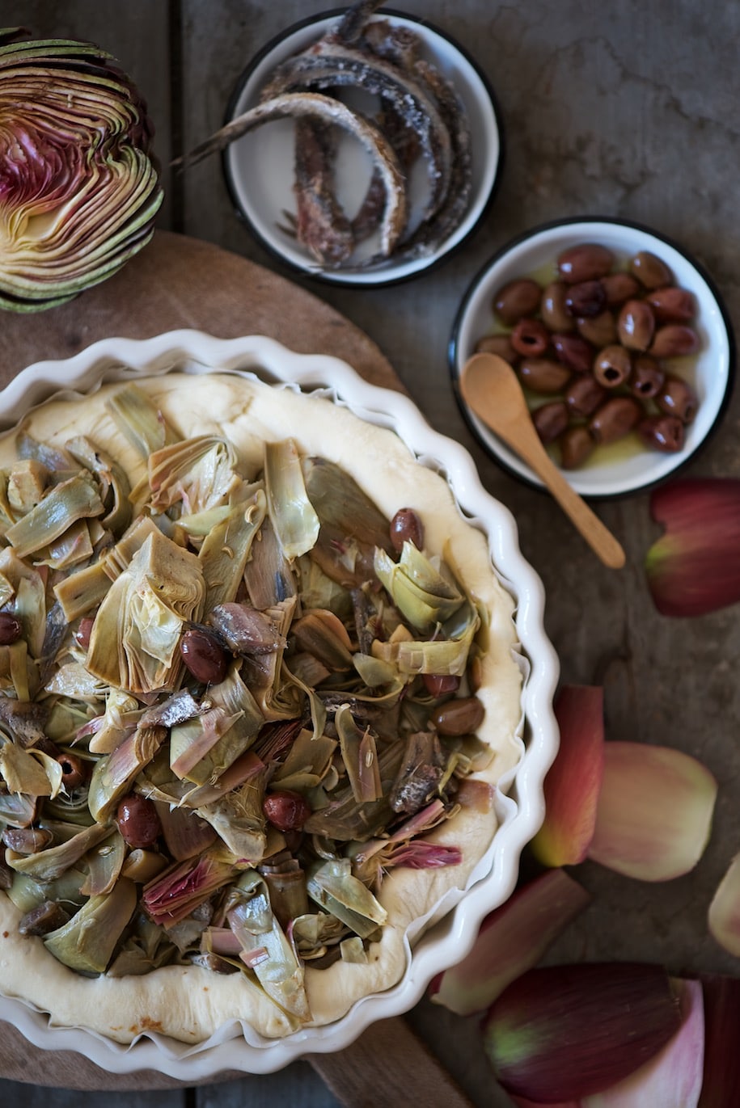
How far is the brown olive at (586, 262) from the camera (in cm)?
71.8
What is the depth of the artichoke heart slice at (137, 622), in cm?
61.5
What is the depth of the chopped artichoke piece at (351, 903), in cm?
62.8
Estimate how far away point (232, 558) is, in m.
0.63
